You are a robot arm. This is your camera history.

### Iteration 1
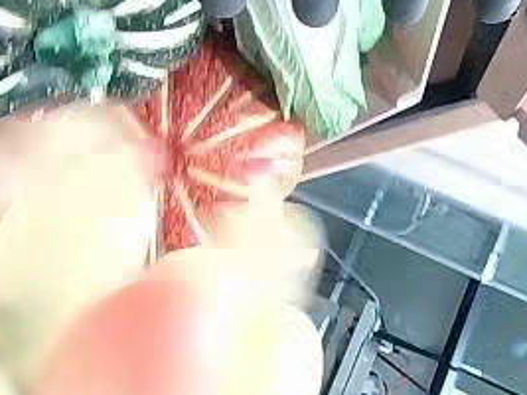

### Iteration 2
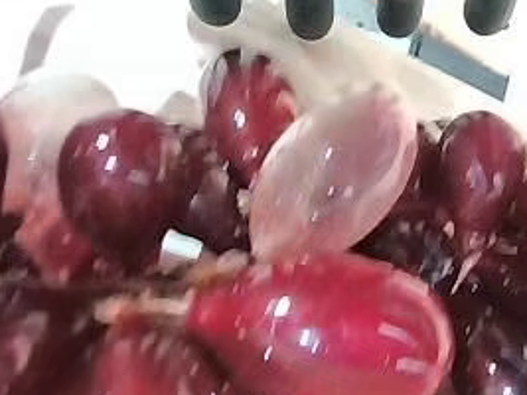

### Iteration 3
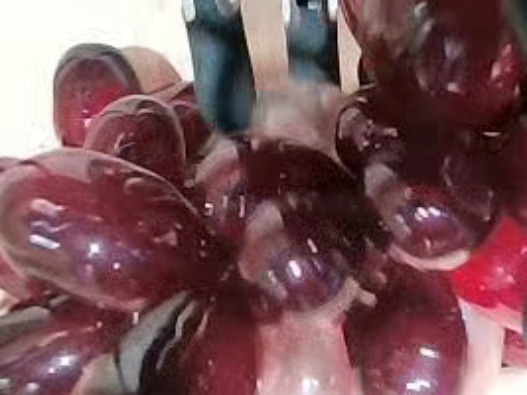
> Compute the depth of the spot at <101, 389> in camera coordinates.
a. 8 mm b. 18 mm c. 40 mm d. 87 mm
d. 87 mm
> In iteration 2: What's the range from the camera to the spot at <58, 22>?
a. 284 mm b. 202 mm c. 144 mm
c. 144 mm
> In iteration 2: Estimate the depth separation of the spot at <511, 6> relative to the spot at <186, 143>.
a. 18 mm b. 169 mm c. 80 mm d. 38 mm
d. 38 mm
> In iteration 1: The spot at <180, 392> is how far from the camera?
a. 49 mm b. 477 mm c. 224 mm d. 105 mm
d. 105 mm
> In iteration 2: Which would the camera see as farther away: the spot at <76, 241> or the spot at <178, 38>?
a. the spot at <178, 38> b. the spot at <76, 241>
a. the spot at <178, 38>
